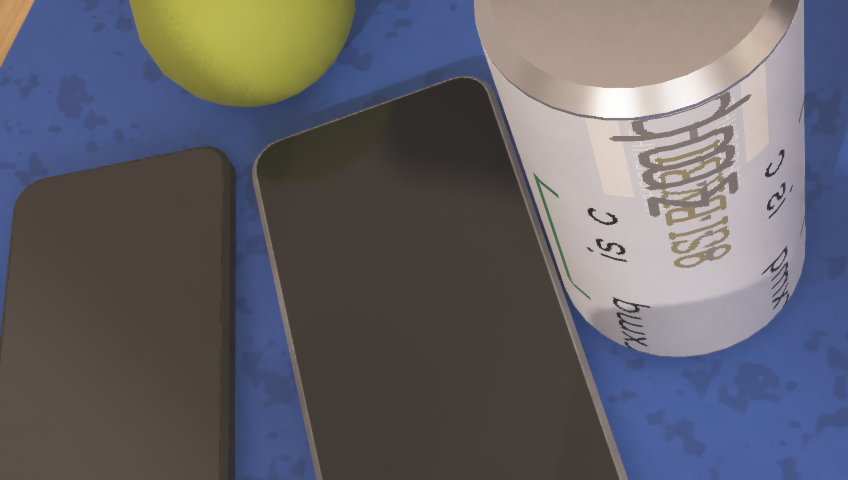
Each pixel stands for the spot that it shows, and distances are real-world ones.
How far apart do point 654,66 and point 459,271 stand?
0.433ft

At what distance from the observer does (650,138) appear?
0.867 ft

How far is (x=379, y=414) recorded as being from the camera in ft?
1.191

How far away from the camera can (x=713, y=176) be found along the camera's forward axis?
280 mm

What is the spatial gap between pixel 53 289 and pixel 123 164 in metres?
0.046

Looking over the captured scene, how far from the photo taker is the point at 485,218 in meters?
0.384

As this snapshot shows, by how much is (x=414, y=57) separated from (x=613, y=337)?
122mm

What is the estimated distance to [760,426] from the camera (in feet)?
1.131

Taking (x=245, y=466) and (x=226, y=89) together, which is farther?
(x=226, y=89)

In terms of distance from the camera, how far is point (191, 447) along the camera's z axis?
372 millimetres

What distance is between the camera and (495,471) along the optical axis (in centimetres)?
34.8

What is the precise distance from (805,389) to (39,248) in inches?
9.07

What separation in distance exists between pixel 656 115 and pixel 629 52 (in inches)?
0.53

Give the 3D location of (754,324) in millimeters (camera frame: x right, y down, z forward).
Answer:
(85, 22, 348)

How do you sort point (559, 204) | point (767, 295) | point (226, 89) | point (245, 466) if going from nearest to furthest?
point (559, 204) → point (767, 295) → point (245, 466) → point (226, 89)

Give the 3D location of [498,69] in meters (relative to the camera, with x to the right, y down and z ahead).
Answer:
(0.015, -0.034, 0.272)

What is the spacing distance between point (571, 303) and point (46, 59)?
8.28 inches

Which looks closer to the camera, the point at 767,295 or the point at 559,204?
the point at 559,204

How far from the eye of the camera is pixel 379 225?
0.392 m

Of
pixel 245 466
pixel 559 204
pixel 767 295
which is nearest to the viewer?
pixel 559 204

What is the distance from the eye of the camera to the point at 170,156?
0.423 m

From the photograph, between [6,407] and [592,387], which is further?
[6,407]

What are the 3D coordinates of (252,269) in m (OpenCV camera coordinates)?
(-0.051, 0.009, 0.405)
